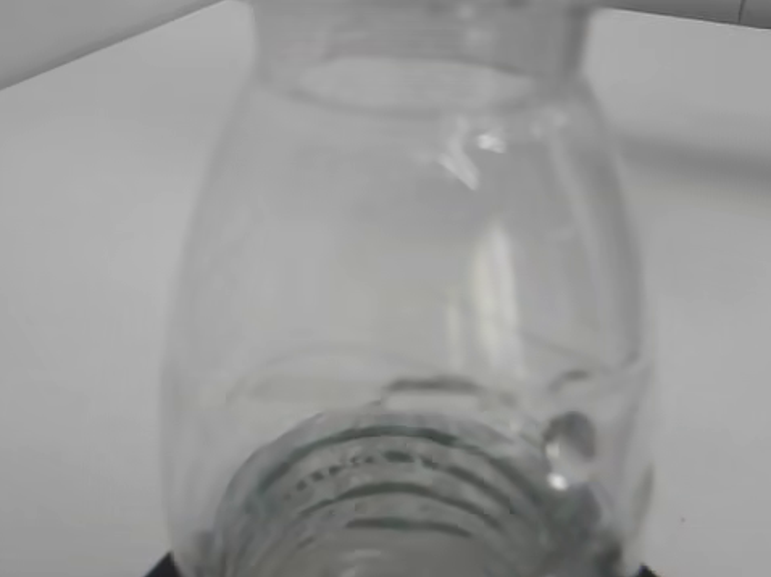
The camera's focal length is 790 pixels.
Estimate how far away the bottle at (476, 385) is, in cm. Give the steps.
Actual size ≈ 15.7 cm
Edge pixels: (163, 385), (647, 385)
Size in pixels = 647 - 163 = 484 px
Distance = focal length · actual size / size in pixels = 790 · 15.7 / 484 = 25.6 cm
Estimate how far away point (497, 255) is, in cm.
31.9
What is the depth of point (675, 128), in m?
0.427
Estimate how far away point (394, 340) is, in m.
0.275
